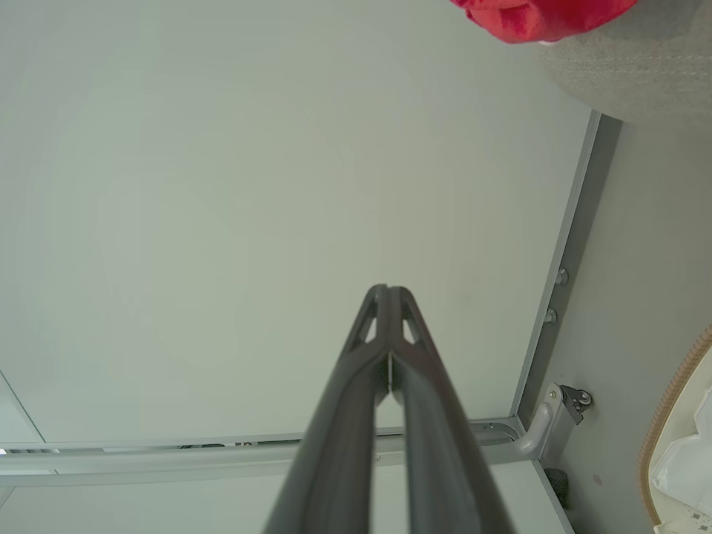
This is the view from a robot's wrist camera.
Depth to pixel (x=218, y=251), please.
The camera sees pixel (x=218, y=251) at a depth of 26.7 inches.
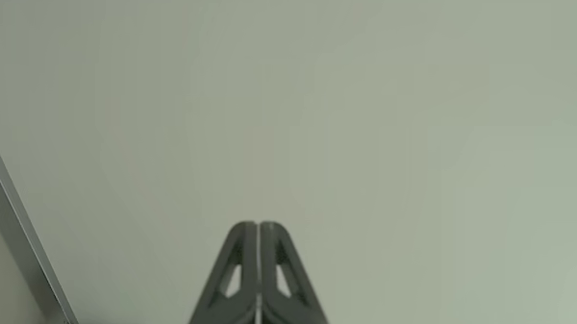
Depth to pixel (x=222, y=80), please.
The camera sees pixel (x=222, y=80) at a depth of 22.9 inches.
